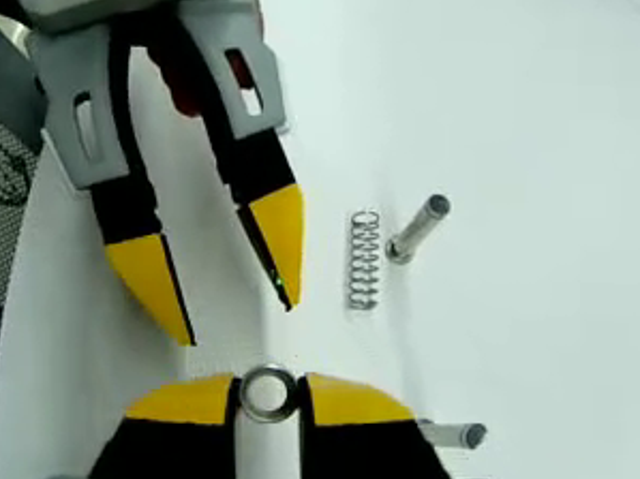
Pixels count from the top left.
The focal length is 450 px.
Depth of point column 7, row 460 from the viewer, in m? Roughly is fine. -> 0.17 meters
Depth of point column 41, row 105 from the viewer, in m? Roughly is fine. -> 0.24 meters
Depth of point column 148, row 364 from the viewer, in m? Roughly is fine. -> 0.21 meters
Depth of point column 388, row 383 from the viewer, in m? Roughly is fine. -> 0.22 meters
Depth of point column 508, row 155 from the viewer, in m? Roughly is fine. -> 0.29 meters
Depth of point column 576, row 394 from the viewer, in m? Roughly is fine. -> 0.23 meters
